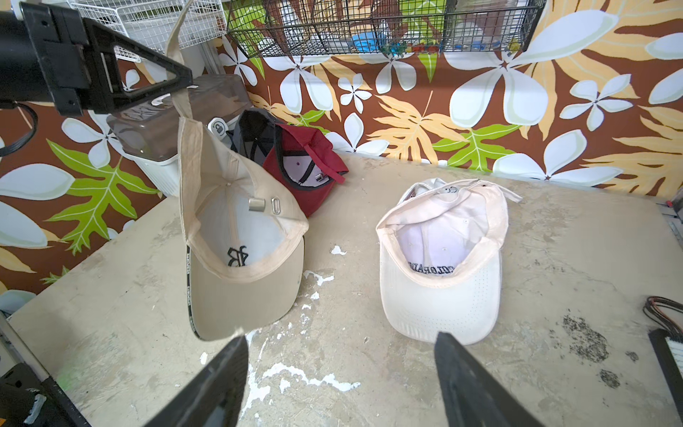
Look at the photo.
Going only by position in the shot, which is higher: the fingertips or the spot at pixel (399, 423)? the fingertips
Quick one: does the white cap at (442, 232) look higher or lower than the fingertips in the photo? higher
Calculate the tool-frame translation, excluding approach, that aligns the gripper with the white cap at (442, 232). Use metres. 0.193 m to the right, then 0.148 m down
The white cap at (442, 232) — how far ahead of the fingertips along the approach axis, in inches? 13.2 in
